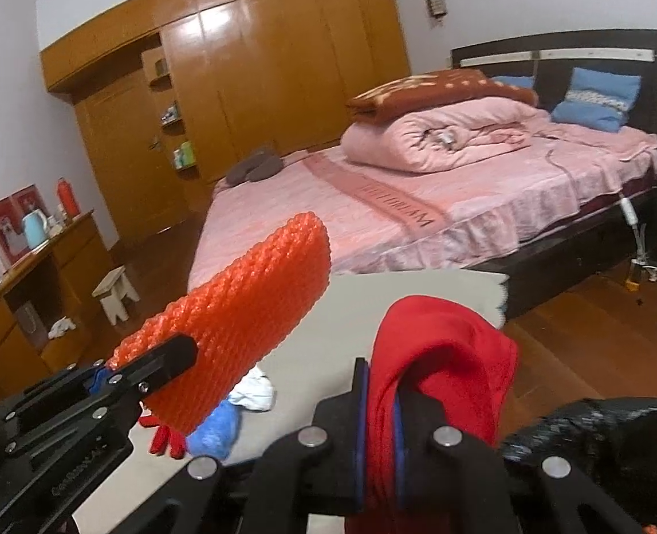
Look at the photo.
The estimated depth of the surface at <614, 221> from the camera is 964 millimeters.
The surface at <280, 46> lies at roughly 2782 millimeters from the camera.
The range from the camera to the surface at <649, 191> is 955 millimeters.
The distance between the lens and the surface at <91, 176> is 3219 millimeters.
The camera depth at the surface at <506, 191> is 908 millimeters.
Of the surface at <582, 248> and the surface at <166, 197>, the more distant from the viewpoint is the surface at <166, 197>.
